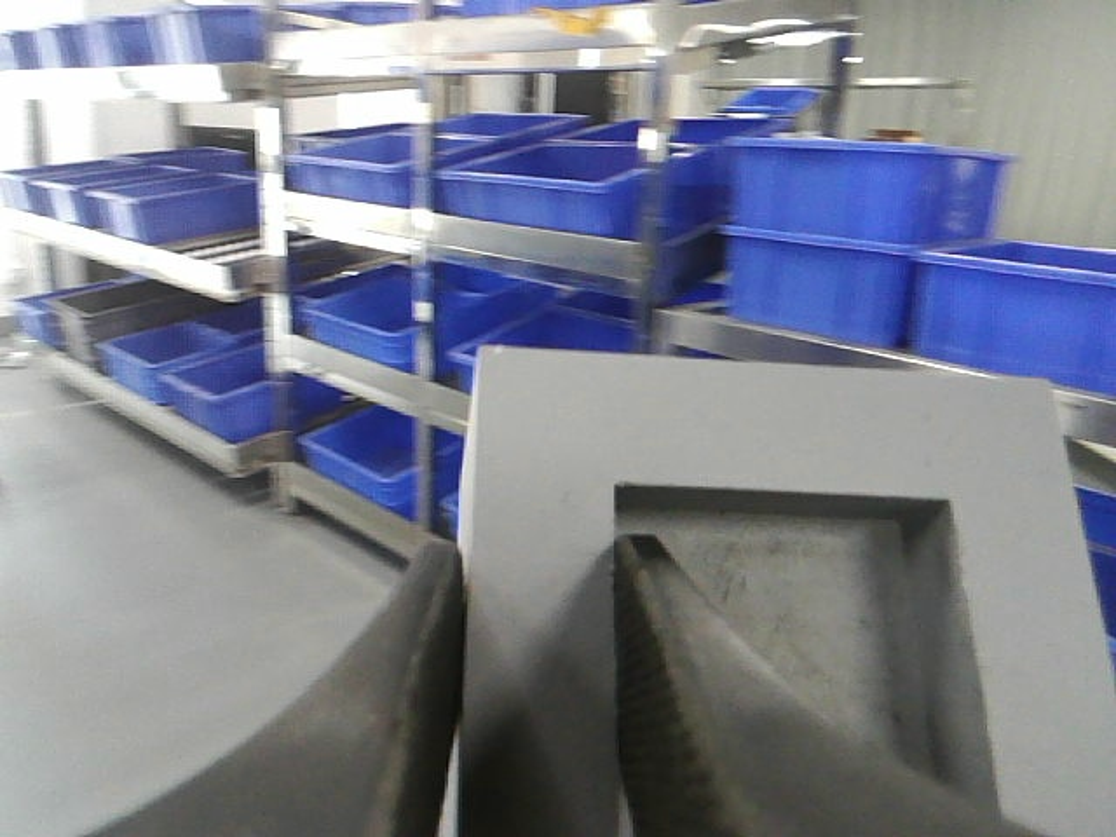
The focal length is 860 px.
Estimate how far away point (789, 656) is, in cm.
12.8
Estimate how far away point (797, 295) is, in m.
1.52
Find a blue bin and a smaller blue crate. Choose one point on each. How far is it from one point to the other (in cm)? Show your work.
Blue bin: at (839, 288), depth ≈ 145.9 cm
Smaller blue crate: at (367, 452), depth ≈ 263.3 cm
Gap in the image plane ≈ 109.4 cm
Depth gap = 263.3 - 145.9 = 117.4 cm
Straight-line distance = √(gap in the image plane² + depth gap²) = √(109.4² + 117.4²) = 160.5 cm
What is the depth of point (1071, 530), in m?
0.13
